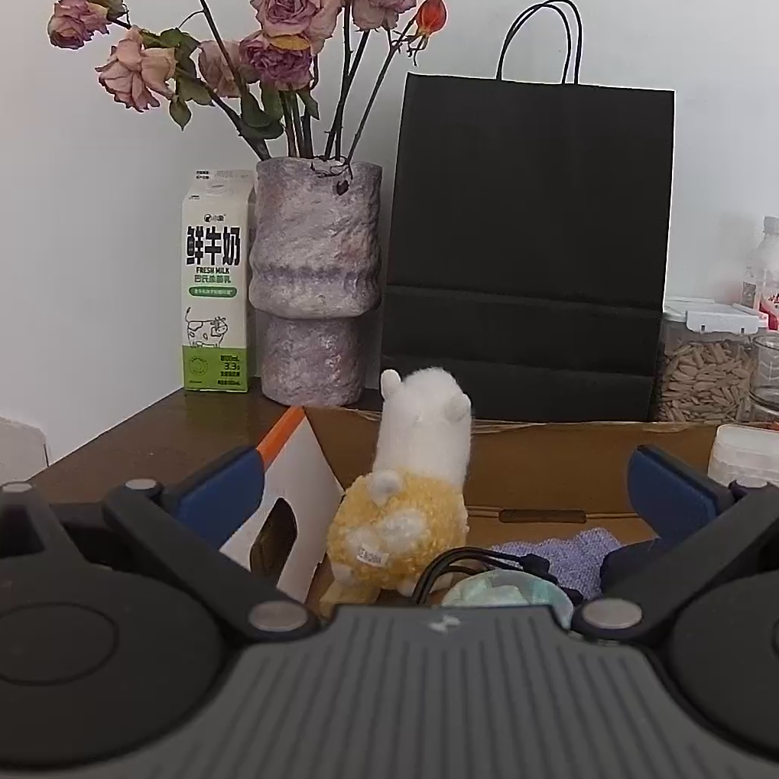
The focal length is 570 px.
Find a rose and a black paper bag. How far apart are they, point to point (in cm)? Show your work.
Rose: at (134, 74), depth ≈ 39.4 cm
Black paper bag: at (533, 195), depth ≈ 49.4 cm
Gap in the image plane ≈ 34.8 cm
Depth gap = 49.4 - 39.4 = 10.0 cm
Total distance = √(gap in the image plane² + depth gap²) = √(34.8² + 10.0²) = 36.2 cm
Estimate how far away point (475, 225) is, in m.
0.502
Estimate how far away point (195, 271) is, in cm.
54.2
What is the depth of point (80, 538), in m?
0.079
